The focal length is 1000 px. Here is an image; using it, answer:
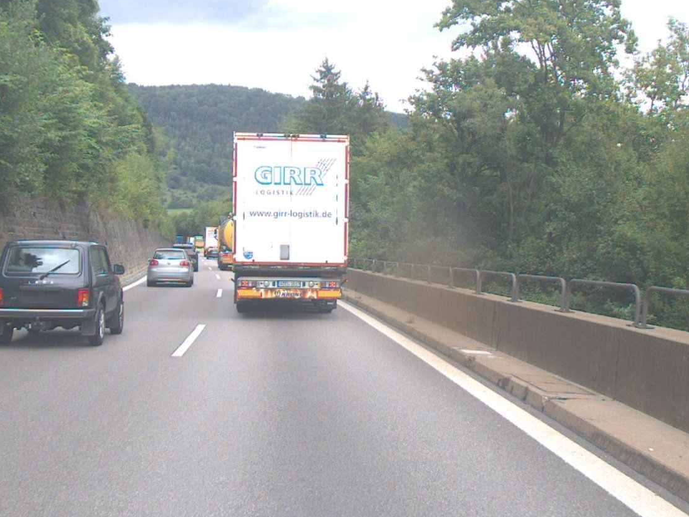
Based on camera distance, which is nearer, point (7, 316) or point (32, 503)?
point (32, 503)

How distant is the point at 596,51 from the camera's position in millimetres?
30658

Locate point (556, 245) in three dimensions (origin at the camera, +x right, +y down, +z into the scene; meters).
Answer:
(6.32, -0.36, 30.19)

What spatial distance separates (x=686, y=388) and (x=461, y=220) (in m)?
33.4

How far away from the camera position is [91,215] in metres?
40.4

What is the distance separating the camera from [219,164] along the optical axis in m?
21.1

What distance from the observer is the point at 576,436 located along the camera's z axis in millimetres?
8667

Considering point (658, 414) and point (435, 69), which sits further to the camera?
point (435, 69)

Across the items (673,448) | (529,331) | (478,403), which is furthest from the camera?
(529,331)

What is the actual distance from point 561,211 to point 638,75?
22.7ft

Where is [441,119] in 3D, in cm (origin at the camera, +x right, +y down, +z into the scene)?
(392, -536, 4073)

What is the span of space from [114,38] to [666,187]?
57.7m

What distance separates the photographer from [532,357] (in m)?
13.3

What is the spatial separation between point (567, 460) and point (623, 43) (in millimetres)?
25217

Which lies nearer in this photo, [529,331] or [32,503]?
[32,503]

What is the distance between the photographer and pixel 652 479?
23.2ft

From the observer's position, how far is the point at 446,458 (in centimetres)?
766

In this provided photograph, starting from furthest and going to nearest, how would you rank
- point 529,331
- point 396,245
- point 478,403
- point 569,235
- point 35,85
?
point 396,245 → point 569,235 → point 35,85 → point 529,331 → point 478,403

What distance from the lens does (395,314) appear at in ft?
74.4

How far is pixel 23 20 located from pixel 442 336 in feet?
45.0

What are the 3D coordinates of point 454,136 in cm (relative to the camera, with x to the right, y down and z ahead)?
(445, -470, 4068)

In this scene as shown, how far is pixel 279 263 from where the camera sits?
21.4 m

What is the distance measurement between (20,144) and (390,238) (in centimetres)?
3533
